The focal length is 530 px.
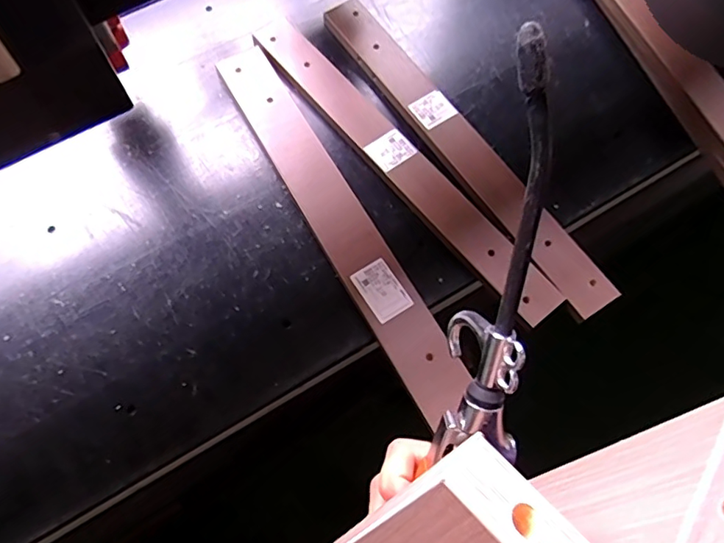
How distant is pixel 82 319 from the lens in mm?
546

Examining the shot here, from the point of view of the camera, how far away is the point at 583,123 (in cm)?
70.8

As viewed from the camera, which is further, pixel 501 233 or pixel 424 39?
pixel 424 39

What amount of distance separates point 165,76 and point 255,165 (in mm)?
181

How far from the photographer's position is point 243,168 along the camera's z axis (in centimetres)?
62.4

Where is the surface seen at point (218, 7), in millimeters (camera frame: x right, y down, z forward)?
(-196, -361, 721)

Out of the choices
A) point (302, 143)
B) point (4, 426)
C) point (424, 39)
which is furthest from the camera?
point (424, 39)

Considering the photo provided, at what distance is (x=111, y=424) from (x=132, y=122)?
36.0cm

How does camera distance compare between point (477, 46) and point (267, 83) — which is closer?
point (267, 83)

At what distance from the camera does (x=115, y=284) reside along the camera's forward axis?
56.2cm

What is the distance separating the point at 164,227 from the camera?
589mm

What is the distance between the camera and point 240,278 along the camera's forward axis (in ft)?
1.879

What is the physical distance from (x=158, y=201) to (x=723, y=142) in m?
0.656

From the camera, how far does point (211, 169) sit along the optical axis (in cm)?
62.2

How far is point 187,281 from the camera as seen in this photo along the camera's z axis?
0.568m

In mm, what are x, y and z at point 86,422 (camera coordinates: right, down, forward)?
(-269, 147, 507)

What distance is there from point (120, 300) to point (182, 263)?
0.075 metres

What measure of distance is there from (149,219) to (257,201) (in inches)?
4.82

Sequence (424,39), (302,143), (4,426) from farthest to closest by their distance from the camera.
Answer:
(424,39)
(302,143)
(4,426)

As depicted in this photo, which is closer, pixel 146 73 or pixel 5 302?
pixel 5 302

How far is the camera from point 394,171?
610mm

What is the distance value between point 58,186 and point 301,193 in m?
0.287

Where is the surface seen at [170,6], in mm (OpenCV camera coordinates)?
(-263, -363, 718)
